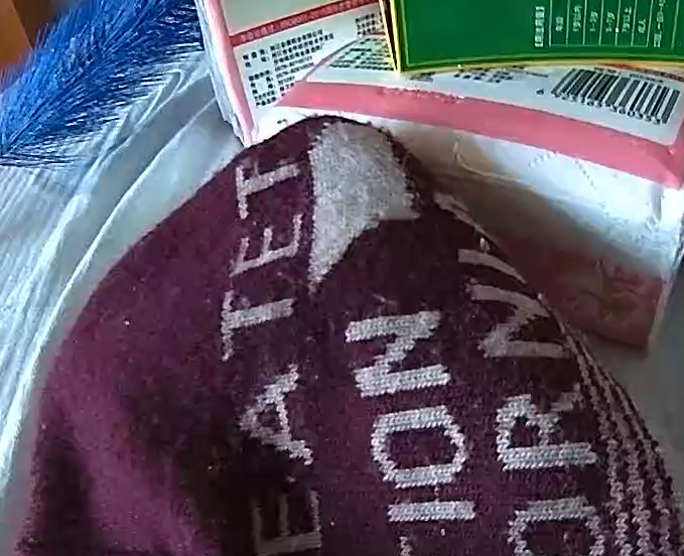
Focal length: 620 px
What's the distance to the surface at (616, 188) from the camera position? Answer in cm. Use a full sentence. The camera is separated from the surface at (616, 188) by 12.7 centimetres.
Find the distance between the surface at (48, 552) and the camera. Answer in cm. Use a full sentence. Along the camera's viewing axis, the surface at (48, 552) is 13.2 centimetres out.
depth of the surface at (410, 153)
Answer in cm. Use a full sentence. The distance from the camera to the surface at (410, 153) is 14.9 centimetres.
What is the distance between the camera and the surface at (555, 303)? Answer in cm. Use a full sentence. The surface at (555, 303) appears at a camera distance of 15.2 centimetres.
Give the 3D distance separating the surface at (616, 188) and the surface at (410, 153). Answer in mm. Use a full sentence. The segment joining the surface at (616, 188) and the surface at (410, 153) has a length of 49 millimetres.
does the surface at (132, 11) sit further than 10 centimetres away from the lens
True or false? true
